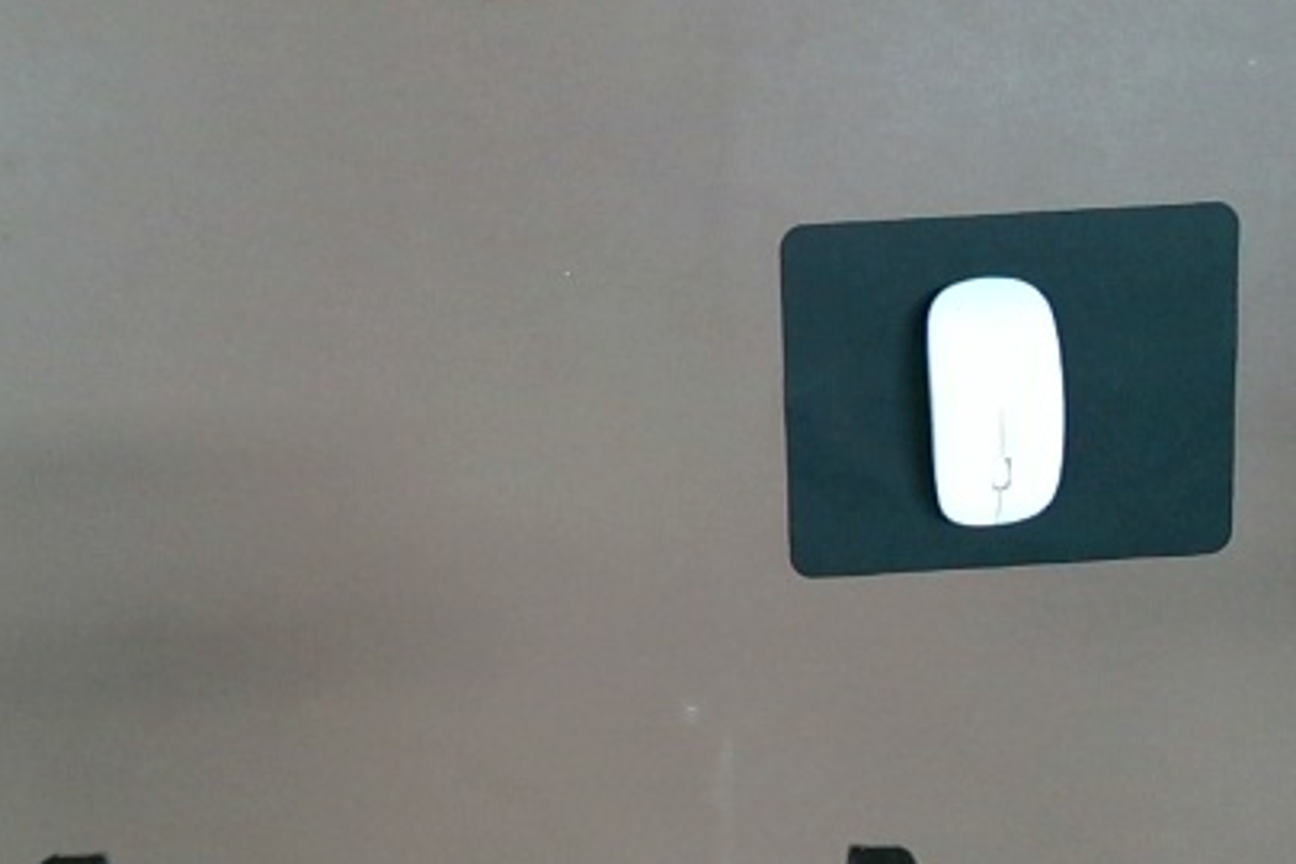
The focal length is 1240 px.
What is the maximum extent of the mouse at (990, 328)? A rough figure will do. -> Approximately 11 centimeters.
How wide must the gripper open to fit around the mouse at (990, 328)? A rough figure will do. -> Approximately 6 centimeters.
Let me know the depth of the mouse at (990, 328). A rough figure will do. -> Approximately 55 centimeters.
